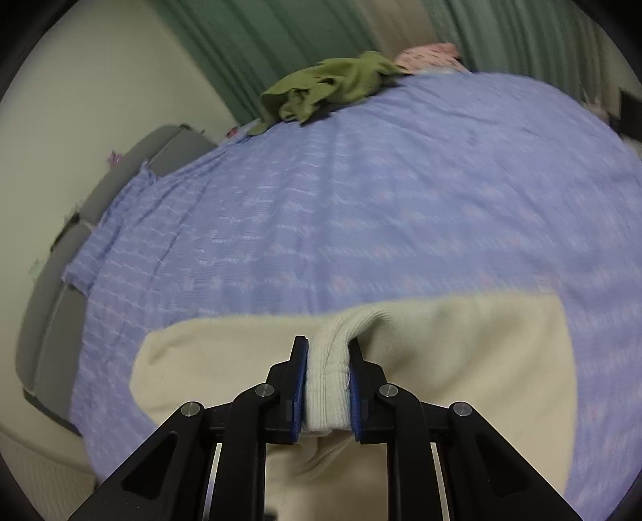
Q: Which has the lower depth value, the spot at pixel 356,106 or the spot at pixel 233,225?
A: spot at pixel 233,225
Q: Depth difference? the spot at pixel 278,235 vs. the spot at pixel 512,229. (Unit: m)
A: 0.165
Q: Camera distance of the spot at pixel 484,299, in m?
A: 0.146
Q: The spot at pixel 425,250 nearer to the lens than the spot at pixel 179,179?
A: yes
